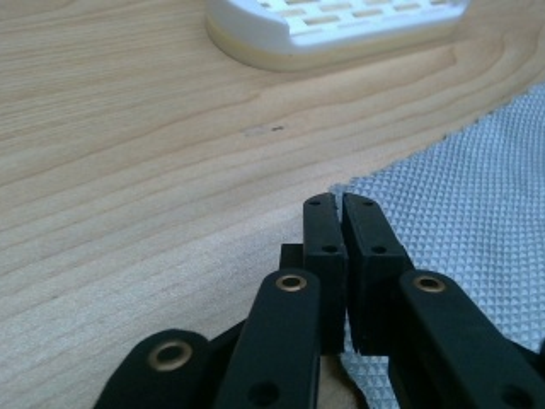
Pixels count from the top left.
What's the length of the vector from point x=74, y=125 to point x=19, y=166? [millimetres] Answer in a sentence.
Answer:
The distance is about 23 mm.
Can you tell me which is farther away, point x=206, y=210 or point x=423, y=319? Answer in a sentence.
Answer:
Point x=206, y=210 is farther.
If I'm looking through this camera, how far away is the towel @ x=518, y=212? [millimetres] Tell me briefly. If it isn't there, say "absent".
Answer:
Close to 140 mm.
